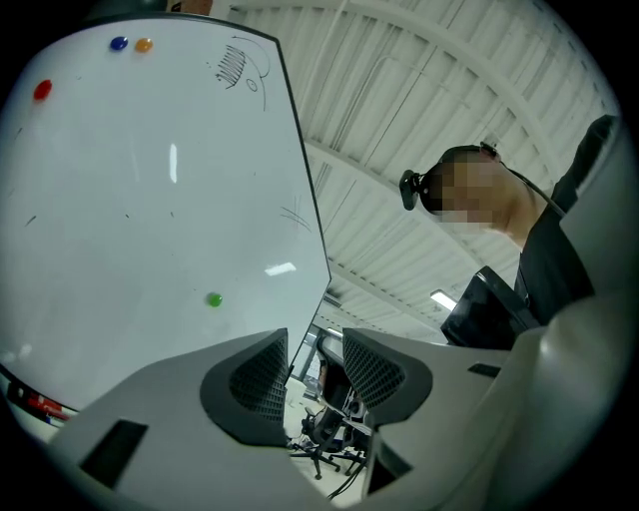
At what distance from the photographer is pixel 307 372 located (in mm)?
5001

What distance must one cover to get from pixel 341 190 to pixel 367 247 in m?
0.987

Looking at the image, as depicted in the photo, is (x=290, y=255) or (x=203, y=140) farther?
(x=290, y=255)

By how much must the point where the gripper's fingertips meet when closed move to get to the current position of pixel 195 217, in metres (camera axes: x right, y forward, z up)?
(-0.230, 0.113, 0.123)

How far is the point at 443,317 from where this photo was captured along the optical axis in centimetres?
278.3

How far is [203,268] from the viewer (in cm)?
25.3

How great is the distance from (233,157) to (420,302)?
11.857 ft

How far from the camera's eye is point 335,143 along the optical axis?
1406mm

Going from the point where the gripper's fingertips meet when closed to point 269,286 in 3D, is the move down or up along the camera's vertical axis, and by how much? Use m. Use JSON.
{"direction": "down", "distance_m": 0.044}

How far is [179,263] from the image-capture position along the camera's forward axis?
208 mm

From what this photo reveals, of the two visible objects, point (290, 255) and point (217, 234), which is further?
point (290, 255)

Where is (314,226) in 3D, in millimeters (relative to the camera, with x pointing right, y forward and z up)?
(-19, 663, 133)

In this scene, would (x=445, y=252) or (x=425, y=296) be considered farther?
(x=425, y=296)

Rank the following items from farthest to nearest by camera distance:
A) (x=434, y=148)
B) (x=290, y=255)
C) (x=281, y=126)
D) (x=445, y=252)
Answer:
(x=445, y=252) → (x=434, y=148) → (x=290, y=255) → (x=281, y=126)

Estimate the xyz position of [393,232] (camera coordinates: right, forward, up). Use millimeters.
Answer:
(1035, 1920, 325)

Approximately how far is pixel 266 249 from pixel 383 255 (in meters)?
2.217

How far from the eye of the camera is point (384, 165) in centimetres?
138.5

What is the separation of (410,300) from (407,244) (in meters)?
1.593

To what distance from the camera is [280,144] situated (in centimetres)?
37.6

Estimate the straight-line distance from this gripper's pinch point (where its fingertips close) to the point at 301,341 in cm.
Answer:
76.9

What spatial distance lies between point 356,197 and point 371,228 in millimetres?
499

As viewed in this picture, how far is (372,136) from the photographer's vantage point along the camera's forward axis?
4.003ft

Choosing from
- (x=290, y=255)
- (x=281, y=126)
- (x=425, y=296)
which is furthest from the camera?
(x=425, y=296)

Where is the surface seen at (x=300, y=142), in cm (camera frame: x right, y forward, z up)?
(-6.4, 45.3, 39.9)

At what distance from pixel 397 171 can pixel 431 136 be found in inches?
19.47

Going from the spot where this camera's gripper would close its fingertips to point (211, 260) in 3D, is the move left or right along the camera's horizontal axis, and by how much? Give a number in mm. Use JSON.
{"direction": "left", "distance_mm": 224}

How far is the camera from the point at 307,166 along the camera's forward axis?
1.718ft
